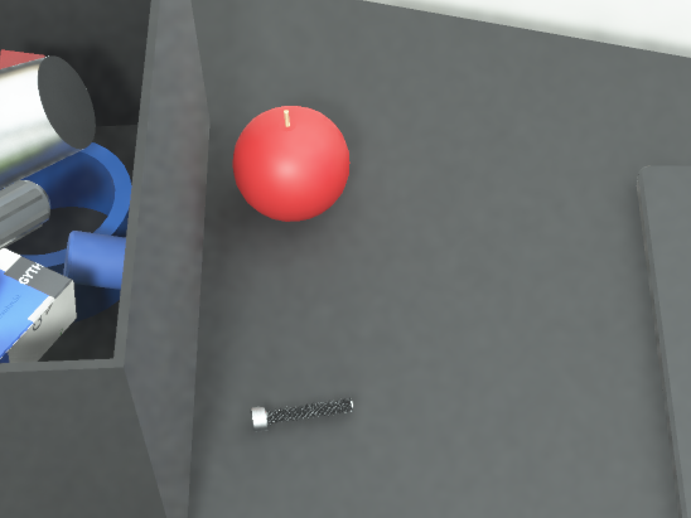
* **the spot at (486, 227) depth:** 0.748 m
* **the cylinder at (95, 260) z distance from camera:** 0.654 m
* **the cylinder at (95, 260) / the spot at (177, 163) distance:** 0.062 m
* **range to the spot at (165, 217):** 0.609 m
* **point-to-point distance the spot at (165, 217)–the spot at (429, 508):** 0.186 m
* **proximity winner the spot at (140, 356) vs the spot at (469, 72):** The spot at (140, 356)
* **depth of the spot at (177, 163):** 0.655 m
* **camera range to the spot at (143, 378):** 0.529 m
